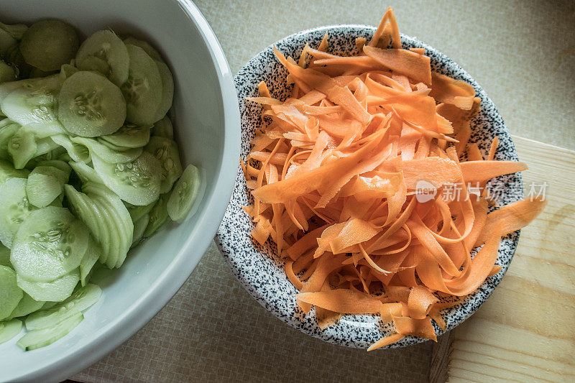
| the speckled ceramic bowl at [272, 266] depth (from camera) (meters) | 0.428 |
| camera-to-sliced cucumber at [116, 218] distance (meters) | 0.346 |
| the orange carrot strip at [342, 301] distance from viewpoint (meters) | 0.423 |
| pixel [165, 14] z distance from camera (meters) | 0.360 |
| pixel [200, 223] depth value (meters) | 0.337 |
| the carrot shaving pile at [374, 187] to the sliced cucumber at [116, 218] dist (meters) | 0.160 |
| the carrot shaving pile depth from viewpoint (meters) | 0.406 |
| pixel [218, 151] z distance from camera (meters) | 0.350 |
